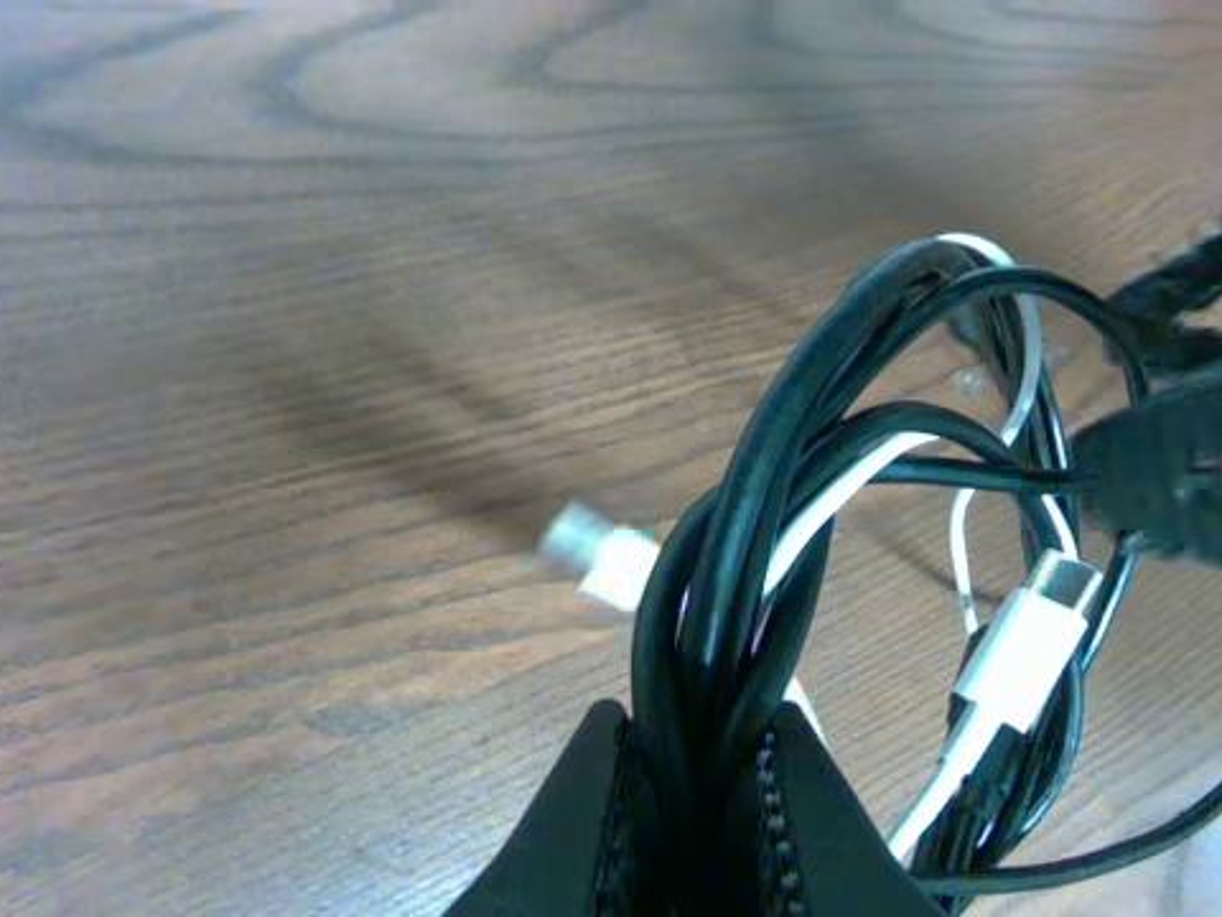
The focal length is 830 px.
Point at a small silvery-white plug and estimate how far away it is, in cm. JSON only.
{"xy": [596, 546], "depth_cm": 31.5}
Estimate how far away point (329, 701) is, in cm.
26.6
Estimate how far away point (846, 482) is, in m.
0.103
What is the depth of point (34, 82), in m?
0.292
